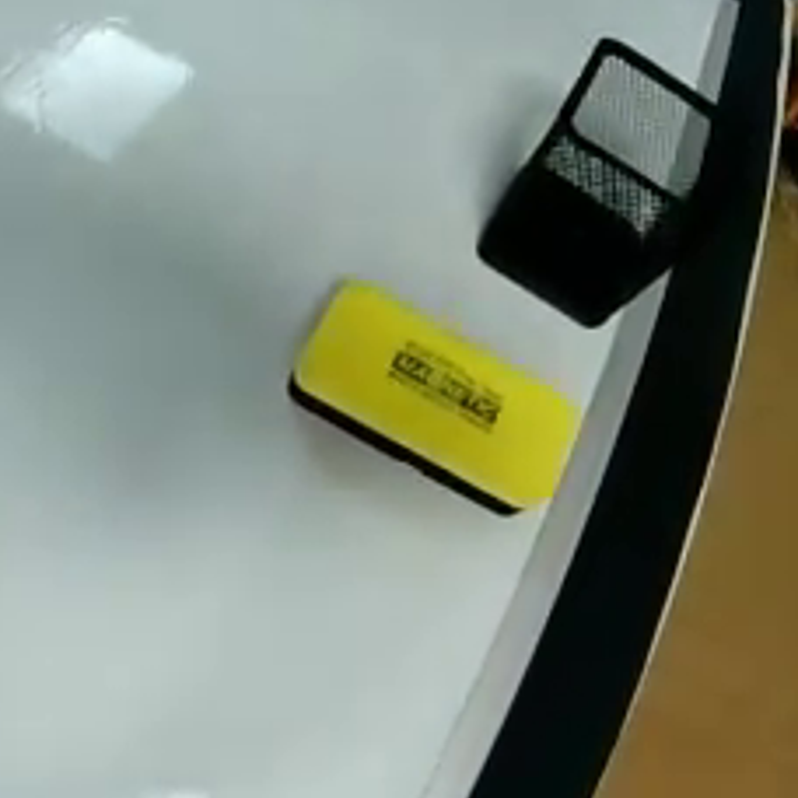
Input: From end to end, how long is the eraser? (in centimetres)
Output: Roughly 11.2cm.
